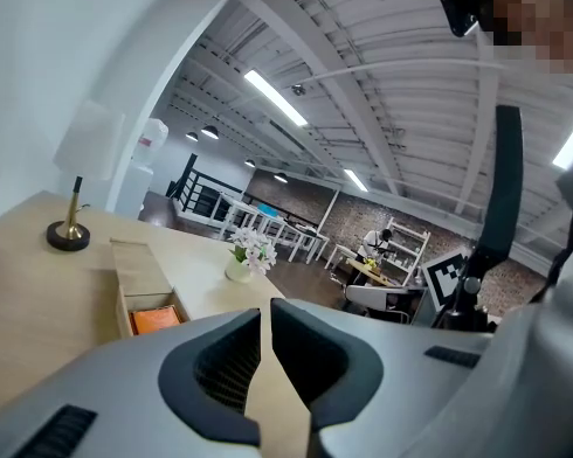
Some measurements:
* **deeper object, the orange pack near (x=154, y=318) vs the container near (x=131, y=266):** The container
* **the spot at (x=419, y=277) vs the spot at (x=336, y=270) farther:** The spot at (x=336, y=270)
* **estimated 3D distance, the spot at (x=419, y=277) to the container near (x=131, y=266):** 0.5 meters
